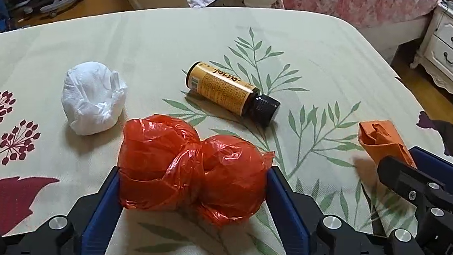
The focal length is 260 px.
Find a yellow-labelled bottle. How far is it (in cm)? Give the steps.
Pixel: (229, 91)
Edges: (188, 70), (274, 116)
Size in the image = √((274 - 188)² + (116 - 70)²) = 98 px
True size ≈ 7.0 cm
Distance from the camera = focal length × true size / size in the image = 260 × 7.0 / 98 = 18.6 cm
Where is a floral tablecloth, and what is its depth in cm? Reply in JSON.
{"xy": [154, 37], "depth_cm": 26.8}
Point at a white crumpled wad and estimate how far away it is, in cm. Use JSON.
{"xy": [93, 97], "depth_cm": 16.0}
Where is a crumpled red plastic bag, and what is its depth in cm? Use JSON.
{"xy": [192, 171], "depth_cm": 10.8}
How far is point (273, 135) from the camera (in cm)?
17.5
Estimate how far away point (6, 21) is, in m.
1.377
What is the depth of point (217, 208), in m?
0.109
